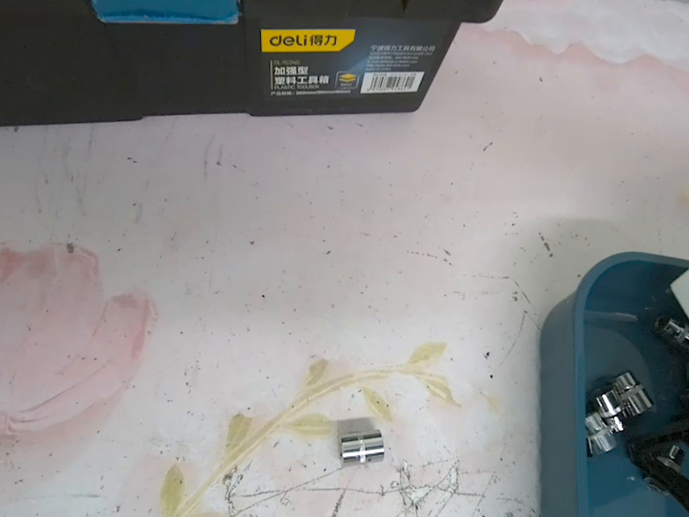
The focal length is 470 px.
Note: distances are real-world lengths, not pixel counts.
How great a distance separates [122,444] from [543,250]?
30.7cm

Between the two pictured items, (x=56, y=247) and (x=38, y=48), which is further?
(x=56, y=247)

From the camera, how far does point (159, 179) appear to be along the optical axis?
0.328 m

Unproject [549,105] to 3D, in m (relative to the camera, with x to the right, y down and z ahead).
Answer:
(0.175, -0.120, 0.400)

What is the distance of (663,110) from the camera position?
1.371ft

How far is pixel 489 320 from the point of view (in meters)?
0.325

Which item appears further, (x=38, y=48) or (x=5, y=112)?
(x=5, y=112)

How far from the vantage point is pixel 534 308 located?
333 millimetres

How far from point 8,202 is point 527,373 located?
1.148 ft

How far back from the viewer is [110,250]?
1.005 ft

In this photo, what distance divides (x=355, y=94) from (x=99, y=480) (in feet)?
0.903

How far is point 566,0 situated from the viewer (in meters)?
0.446

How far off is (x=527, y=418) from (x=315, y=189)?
0.208 meters

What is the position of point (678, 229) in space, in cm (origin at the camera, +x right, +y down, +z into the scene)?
(27.8, -2.2, 37.6)

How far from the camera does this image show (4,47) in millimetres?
261

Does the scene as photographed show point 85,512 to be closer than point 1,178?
Yes

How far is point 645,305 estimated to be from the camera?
32.5 cm

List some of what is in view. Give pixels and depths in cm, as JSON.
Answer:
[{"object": "loose socket", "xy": [361, 450], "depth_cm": 26.9}]
